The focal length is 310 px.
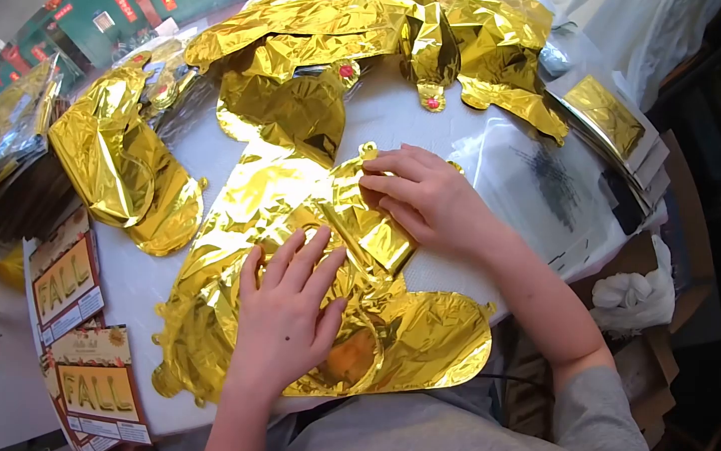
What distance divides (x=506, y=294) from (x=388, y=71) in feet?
1.087

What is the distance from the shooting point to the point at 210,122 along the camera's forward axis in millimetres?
360

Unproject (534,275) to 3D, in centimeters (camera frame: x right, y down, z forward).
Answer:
(18.7, 4.9, 29.1)

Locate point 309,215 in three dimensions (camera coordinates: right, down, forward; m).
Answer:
(-0.056, -0.012, 0.338)

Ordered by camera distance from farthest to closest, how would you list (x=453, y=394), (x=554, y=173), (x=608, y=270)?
(x=608, y=270) > (x=453, y=394) > (x=554, y=173)

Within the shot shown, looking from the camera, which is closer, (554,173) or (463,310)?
(463,310)

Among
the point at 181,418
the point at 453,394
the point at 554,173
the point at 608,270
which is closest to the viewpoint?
the point at 181,418

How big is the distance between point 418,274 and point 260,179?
8.27 inches

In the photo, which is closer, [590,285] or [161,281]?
[161,281]

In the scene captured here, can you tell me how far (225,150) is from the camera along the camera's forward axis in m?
0.357

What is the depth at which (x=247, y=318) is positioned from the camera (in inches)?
10.56

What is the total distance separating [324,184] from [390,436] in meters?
0.284

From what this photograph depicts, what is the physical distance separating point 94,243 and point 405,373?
0.442 m

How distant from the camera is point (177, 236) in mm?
323

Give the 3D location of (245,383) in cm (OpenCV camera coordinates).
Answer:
(-10.3, 13.8, 23.4)

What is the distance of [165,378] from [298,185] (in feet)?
0.934

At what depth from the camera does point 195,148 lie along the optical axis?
35.6 centimetres

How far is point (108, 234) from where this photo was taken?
12.62 inches

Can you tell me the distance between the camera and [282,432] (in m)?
0.403

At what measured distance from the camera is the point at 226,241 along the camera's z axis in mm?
328

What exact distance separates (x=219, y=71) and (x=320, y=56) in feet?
0.471

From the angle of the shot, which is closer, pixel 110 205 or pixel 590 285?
pixel 110 205

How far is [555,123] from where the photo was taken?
1.266ft
